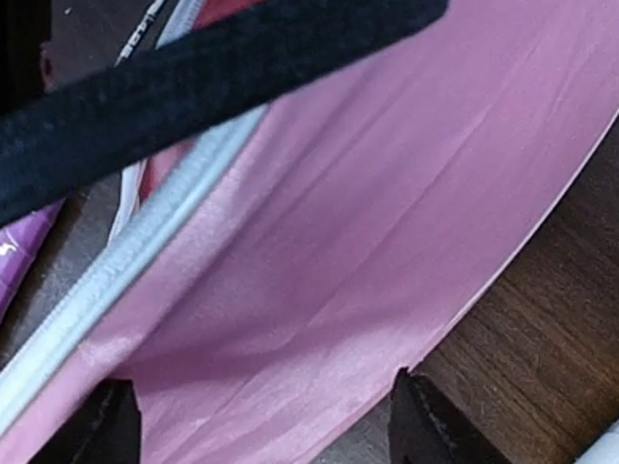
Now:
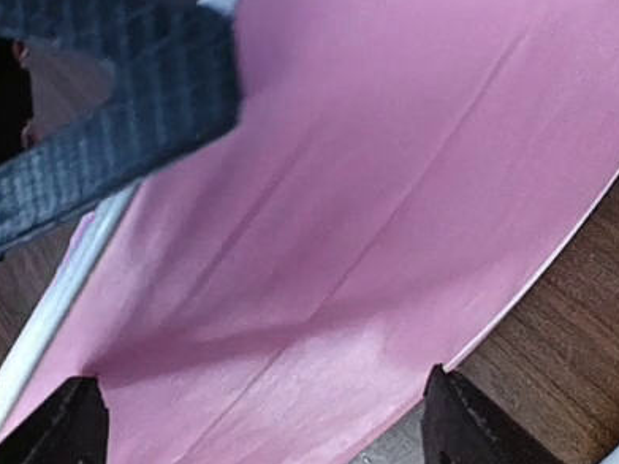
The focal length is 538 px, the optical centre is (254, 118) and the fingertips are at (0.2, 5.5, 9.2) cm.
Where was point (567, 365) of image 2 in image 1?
[533, 372]
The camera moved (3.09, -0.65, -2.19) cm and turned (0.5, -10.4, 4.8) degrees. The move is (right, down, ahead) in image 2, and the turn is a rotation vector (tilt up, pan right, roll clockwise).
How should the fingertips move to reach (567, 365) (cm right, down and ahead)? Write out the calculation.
Match in image 1: (533, 372)
Lens distortion: large, but it mostly cancels out here
Without the rotation = (533, 372) rotated by (-0.5, 10.4, -4.8) degrees = (698, 379)
Disparity in x = 698 − 567 = 131 px
Pixels from centre = 698 − 254 = 444 px
Depth = (focal length × move right − pixels from centre × move ahead) ÷ disparity = (538 × 3.09 − 444 × (-2.19)) ÷ 131 = (1662.42 − (-972.36)) ÷ 131 = 2634.78 ÷ 131 = 20.1 cm
Right of the camera ≈ 14.5 cm
Down from the camera ≈ 11.4 cm
From the fingertips = (right, down, depth) − fingertips = (14.5, 11.4, 20.1) − (0.2, 5.5, 9.2) = (14.3, 5.9, 10.9) cm
Between the fingers? no
